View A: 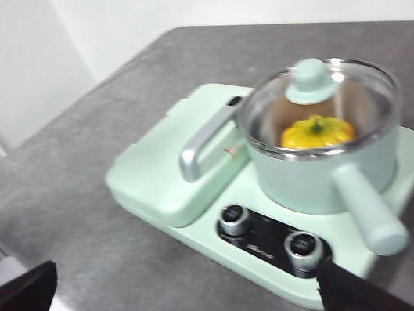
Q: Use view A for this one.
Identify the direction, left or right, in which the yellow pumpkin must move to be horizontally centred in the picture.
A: Left.
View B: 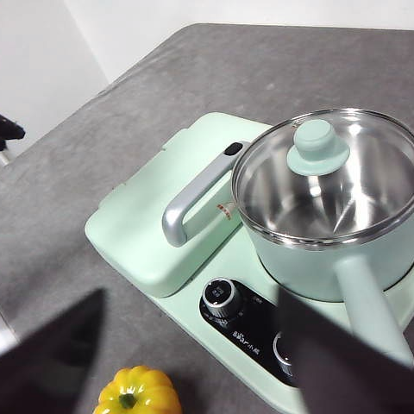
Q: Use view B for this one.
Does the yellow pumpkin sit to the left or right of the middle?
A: Left.
